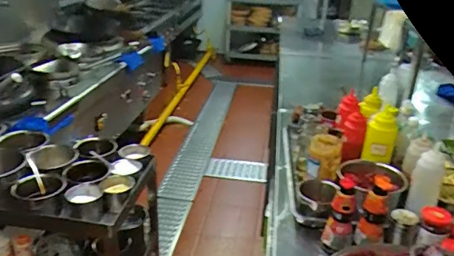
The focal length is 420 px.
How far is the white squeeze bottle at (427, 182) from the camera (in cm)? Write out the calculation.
Opposite edges: (436, 142), (418, 214)
Actual span ≈ 19.0 cm
Span in pixels = sqrt((436 - 418)^2 + (214 - 142)^2) = 74 px
Depth = focal length * actual span / span in pixels = 420 * 19.0 / 74 = 107.8 cm
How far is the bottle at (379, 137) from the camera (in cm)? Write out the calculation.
Opposite edges: (389, 104), (377, 162)
Actual span ≈ 17.4 cm
Span in pixels = sqrt((389 - 377)^2 + (162 - 104)^2) = 59 px
Depth = focal length * actual span / span in pixels = 420 * 17.4 / 59 = 123.9 cm
